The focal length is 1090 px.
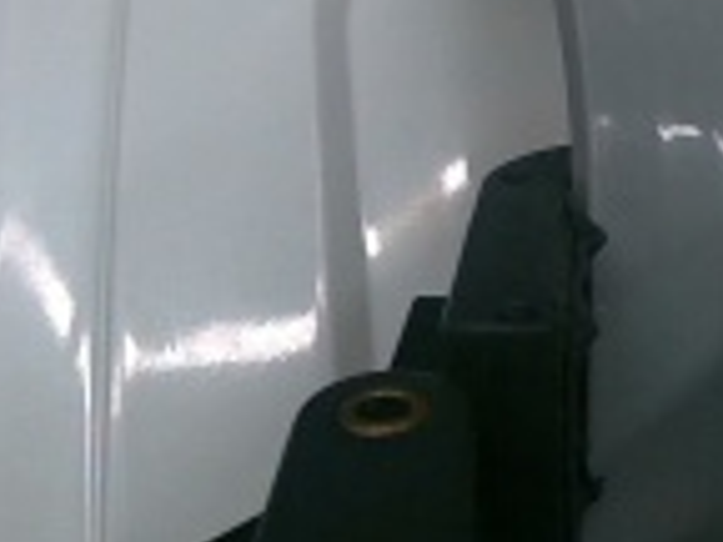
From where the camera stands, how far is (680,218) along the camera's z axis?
0.09m

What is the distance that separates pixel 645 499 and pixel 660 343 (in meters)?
0.01

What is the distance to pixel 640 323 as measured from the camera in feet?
0.29

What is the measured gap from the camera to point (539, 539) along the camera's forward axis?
78 mm

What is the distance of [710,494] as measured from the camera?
0.09 m

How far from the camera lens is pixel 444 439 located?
0.226 feet

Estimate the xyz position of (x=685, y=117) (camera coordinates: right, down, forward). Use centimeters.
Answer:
(2.8, -1.3, 9.2)

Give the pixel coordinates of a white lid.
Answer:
[47,218]

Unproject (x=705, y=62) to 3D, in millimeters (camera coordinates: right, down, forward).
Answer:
(31, -19, 94)

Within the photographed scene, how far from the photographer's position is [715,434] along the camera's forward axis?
87mm

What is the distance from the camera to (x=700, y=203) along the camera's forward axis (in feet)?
0.29

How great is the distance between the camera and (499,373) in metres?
0.08

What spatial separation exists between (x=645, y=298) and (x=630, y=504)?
1.7cm
